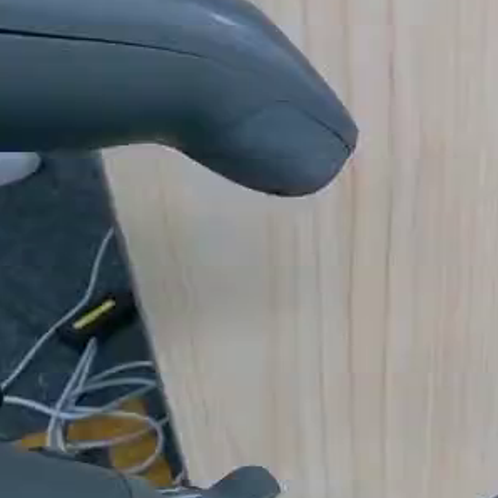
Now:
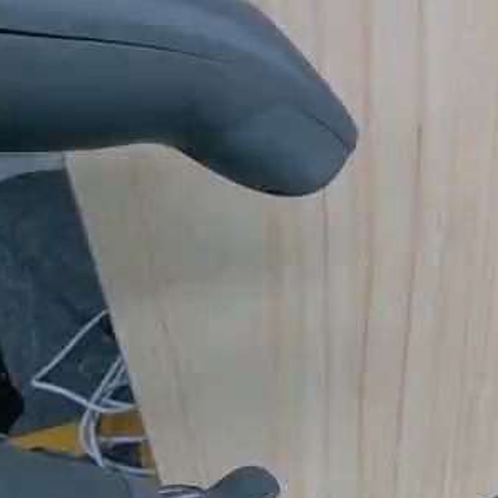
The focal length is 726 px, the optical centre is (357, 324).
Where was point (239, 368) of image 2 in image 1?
[243, 312]
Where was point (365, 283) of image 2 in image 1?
[351, 226]
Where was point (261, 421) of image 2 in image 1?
[263, 364]
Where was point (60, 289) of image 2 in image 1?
[12, 304]
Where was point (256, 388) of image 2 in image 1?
[258, 331]
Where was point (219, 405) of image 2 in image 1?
[225, 349]
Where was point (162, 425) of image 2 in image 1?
[175, 370]
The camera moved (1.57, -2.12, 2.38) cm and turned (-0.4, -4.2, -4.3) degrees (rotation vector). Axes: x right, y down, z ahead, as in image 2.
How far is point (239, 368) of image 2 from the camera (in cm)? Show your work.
In image 1: (243, 312)
Lens distortion: small
Without the rotation = (243, 312) rotated by (0.4, 4.2, 4.3) degrees = (298, 301)
Disparity in y = 301 - 368 = -67 px
Pixels from centre = 301 - 324 = -23 px
Depth = (focal length * move down - pixels from centre * move ahead) / disparity = (726 * (-2.12) - (-23) * 2.38) / (-67) = (-1539.12 - (-54.74)) / (-67) = -1484.38 / (-67) = 22.2 cm
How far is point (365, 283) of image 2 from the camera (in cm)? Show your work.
In image 1: (351, 226)
Lens distortion: small
Without the rotation = (351, 226) rotated by (0.4, 4.2, 4.3) degrees = (412, 222)
Disparity in y = 222 - 283 = -61 px
Pixels from centre = 222 - 324 = -102 px
Depth = (focal length * move down - pixels from centre * move ahead) / disparity = (726 * (-2.12) - (-102) * 2.38) / (-61) = (-1539.12 - (-242.76)) / (-61) = -1296.36 / (-61) = 21.3 cm
